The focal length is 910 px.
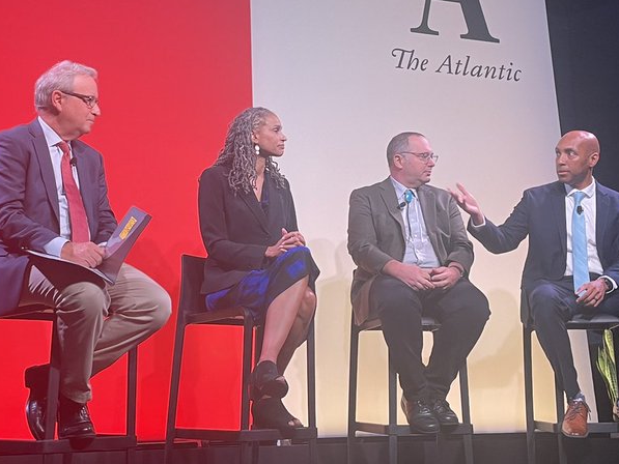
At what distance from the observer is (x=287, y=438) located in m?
3.15

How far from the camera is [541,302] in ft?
12.4

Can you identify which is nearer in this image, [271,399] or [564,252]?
[271,399]

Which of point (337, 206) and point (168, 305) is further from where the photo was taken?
point (337, 206)

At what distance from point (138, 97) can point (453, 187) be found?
163cm

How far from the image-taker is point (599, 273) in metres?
3.90

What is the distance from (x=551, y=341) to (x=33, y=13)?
2.67 m

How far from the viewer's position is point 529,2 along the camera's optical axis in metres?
5.12

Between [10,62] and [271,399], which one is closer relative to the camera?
[271,399]

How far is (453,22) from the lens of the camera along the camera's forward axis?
192 inches

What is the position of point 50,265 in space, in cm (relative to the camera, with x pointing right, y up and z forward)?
(-79, -10, 277)

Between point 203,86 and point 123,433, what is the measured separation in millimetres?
1608

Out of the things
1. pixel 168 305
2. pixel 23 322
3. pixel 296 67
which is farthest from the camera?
pixel 296 67

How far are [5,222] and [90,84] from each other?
2.06 ft

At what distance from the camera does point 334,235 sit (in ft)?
14.4

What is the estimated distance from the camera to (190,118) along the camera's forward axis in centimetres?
420

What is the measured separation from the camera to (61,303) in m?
2.79

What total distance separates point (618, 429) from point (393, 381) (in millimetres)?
903

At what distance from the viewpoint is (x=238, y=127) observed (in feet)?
12.0

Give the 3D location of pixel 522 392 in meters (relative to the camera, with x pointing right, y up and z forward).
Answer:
(1.07, -0.80, 4.63)

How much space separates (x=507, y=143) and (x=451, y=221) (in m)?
1.08

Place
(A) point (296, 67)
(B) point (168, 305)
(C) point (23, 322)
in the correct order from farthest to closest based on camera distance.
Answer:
1. (A) point (296, 67)
2. (C) point (23, 322)
3. (B) point (168, 305)

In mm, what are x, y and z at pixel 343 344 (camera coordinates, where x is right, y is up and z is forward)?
(162, -527, 4318)
